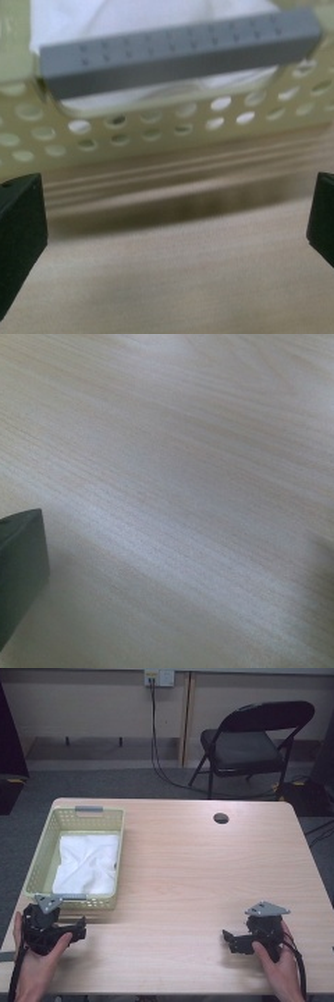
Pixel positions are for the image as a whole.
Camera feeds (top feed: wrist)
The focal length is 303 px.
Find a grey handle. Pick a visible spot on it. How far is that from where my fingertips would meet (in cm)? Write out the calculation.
Where the fingertips would meet: pixel (172, 187), depth: about 11.4 cm
Grey handle: pixel (179, 49), depth: about 8.2 cm
Ahead = object depth - fingertip depth = 8.2 - 11.4 = -3.2 cm
Right of the fingertips: about -0.1 cm
Down from the fingertips: about -4.0 cm
Total distance = sqrt(ahead^2 + right^2 + down^2) = sqrt((-3.2)^2 + (-0.1)^2 + (-4.0)^2) = 5.1 cm
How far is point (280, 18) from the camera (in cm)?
8.5
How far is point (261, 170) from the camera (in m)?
0.16
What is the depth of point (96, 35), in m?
0.15
